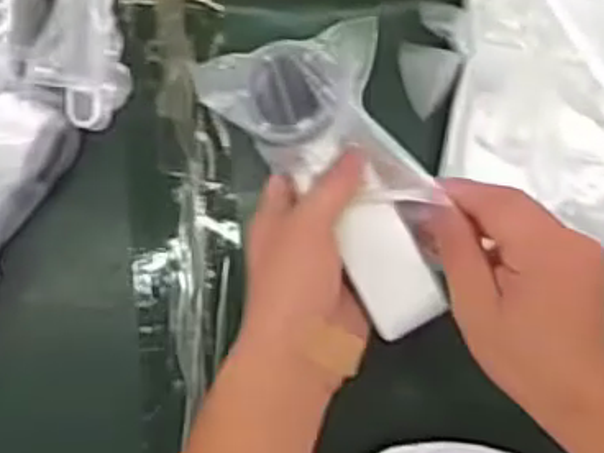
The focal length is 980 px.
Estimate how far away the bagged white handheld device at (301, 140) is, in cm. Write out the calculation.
Opposite edges: (281, 39), (389, 342)
Actual size ≈ 17.4 cm
Size in pixels = √((389 − 281)² + (342 − 39)²) = 322 px
Depth = focal length × actual size ÷ size in pixels = 980 × 17.4 ÷ 322 = 53.0 cm
